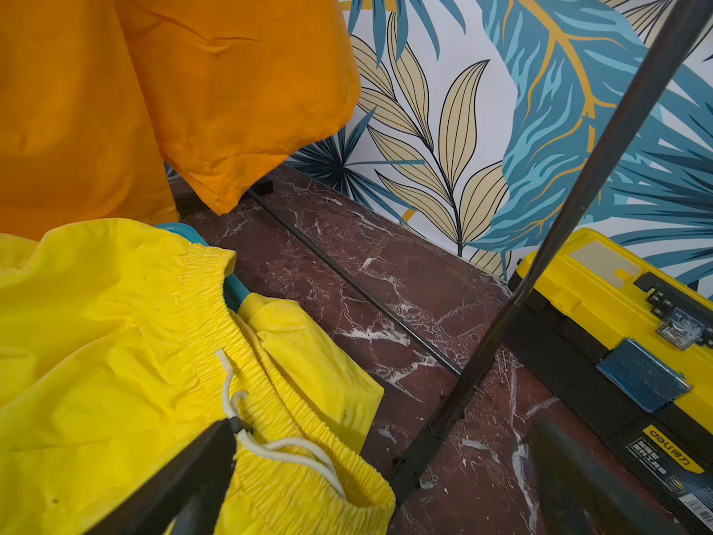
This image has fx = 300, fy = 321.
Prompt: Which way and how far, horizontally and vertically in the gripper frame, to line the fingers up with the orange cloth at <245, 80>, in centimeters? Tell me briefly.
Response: Move the gripper 15.7 centimeters left and 10.9 centimeters up.

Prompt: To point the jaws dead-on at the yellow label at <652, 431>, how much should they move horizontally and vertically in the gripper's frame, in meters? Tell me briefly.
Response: Go 0.324 meters right and 0.239 meters down.

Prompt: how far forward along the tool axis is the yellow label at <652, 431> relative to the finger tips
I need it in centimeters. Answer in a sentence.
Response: The gripper's remaining advance to be level with the yellow label at <652, 431> is 17.6 centimeters.

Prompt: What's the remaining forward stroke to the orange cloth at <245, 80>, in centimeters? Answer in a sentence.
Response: The along-axis distance from the fingertips to the orange cloth at <245, 80> works out to 33.1 centimeters.

